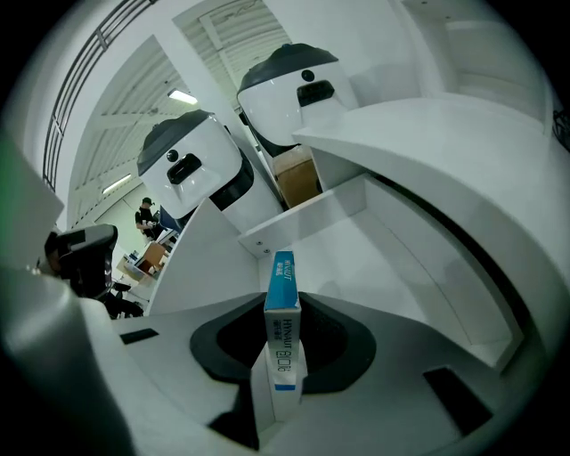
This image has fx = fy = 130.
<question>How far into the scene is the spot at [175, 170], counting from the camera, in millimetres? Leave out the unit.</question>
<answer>461</answer>
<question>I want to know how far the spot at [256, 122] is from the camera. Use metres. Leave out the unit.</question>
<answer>0.512</answer>
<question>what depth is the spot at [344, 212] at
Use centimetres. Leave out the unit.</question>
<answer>27.2</answer>
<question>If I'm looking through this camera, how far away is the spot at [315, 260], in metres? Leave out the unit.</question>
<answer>0.251</answer>
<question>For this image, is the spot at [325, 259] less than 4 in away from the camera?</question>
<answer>no</answer>
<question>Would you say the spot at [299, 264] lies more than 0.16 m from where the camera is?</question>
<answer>yes</answer>
